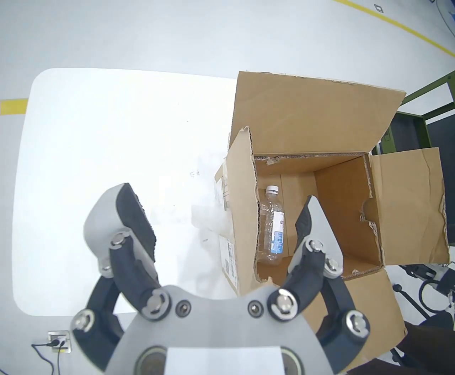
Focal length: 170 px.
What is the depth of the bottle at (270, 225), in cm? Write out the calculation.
True size ≈ 18.3 cm
Edges: (269, 263), (273, 185)
Size in pixels = √((273 - 269)² + (263 - 185)²) = 78 px
Depth = focal length · true size / size in pixels = 170 · 18.3 / 78 = 39.9 cm
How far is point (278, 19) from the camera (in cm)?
133.2
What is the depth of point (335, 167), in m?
0.42
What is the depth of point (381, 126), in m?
0.30
